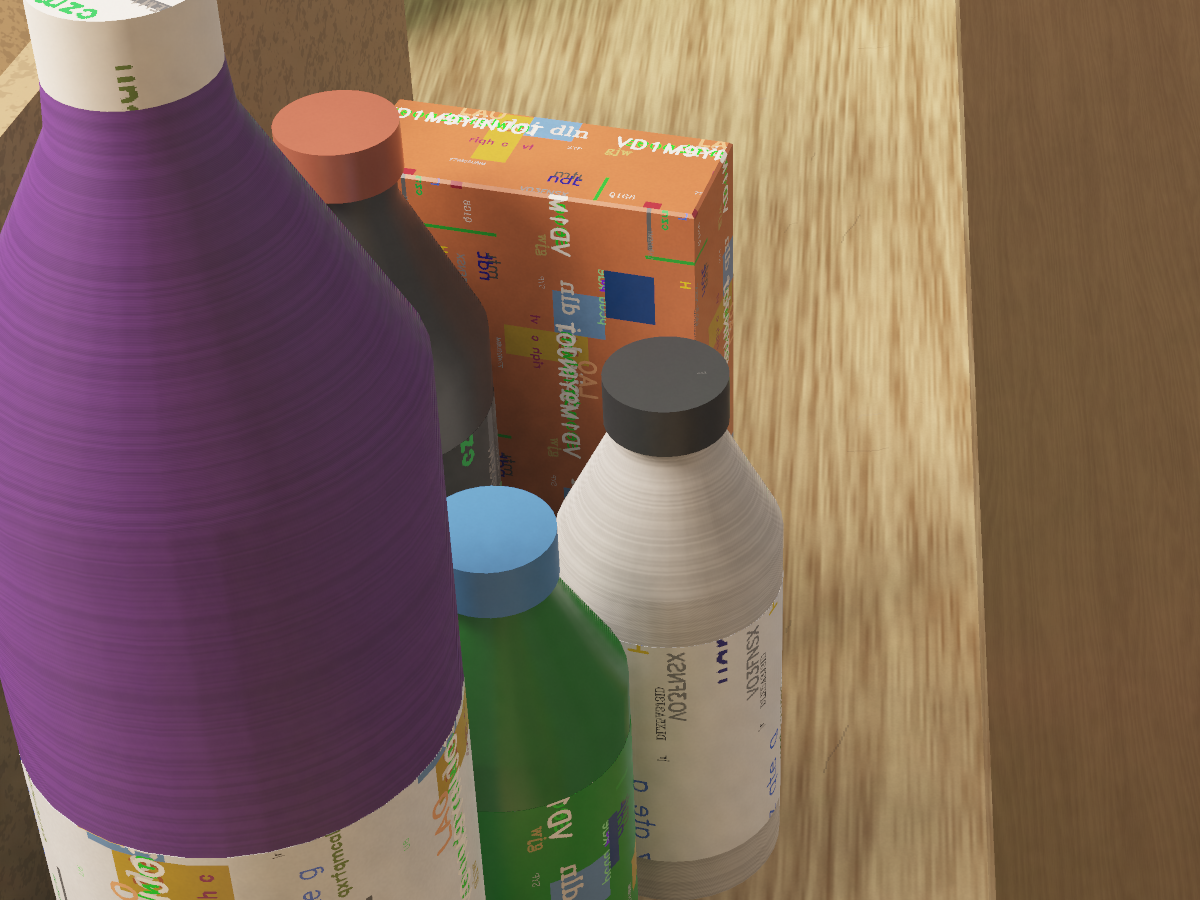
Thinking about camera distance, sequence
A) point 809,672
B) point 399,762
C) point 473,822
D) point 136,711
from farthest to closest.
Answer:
point 809,672, point 473,822, point 399,762, point 136,711

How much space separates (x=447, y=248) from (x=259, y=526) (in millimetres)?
234

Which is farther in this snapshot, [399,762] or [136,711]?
[399,762]

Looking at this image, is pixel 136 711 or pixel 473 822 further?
pixel 473 822

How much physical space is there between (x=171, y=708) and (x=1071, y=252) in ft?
6.031

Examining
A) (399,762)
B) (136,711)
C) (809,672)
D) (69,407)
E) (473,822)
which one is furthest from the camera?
(809,672)

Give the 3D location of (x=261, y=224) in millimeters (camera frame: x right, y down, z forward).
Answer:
(-56, -37, 401)

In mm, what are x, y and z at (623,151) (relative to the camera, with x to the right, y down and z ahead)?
(6, -76, 624)

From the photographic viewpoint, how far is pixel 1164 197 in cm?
224.7

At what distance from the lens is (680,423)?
0.561 m

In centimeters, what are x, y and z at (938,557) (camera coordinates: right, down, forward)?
(10.3, 3.3, 74.6)

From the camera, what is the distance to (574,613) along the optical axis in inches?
21.69

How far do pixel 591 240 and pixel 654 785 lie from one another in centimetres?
13.8

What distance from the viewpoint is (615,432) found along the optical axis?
570 millimetres

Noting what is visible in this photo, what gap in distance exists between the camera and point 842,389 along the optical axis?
0.815 meters

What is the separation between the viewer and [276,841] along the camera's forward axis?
44.8 cm

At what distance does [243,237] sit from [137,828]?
0.117 metres

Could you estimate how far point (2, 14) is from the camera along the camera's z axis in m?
0.822

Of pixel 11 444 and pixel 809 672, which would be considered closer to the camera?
pixel 11 444

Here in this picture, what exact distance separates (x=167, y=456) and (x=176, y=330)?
2.1cm

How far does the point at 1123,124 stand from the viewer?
7.714 ft

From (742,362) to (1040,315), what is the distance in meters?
1.323

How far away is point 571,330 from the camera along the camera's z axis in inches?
24.91
